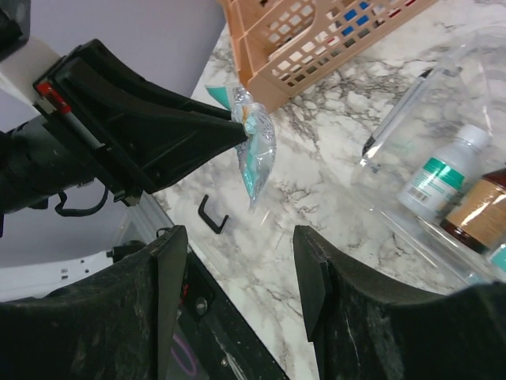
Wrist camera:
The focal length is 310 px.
Is the claw hovering to the left of the brown bottle at pixel (481,207)? Yes.
How far should the brown bottle at pixel (481,207) move left/right, up/down and forward/back, in the camera's frame, to reach where the white bottle at pixel (443,170) is? [centimetres] Count left and down and forward as positive. (2.1, -3.5, 2.3)
